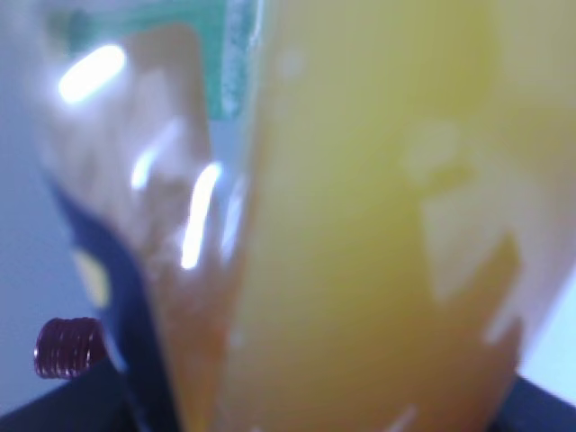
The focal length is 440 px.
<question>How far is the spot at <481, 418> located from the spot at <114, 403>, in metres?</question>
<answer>0.055 m</answer>
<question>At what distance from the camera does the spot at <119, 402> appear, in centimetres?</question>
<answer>6.8 cm</answer>
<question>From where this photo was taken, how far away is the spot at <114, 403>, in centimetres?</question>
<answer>6.7 cm</answer>
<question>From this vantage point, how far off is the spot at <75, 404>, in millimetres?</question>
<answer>67 mm</answer>
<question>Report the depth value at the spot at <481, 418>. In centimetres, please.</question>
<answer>6.5 cm</answer>
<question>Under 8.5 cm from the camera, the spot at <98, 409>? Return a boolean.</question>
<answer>True</answer>
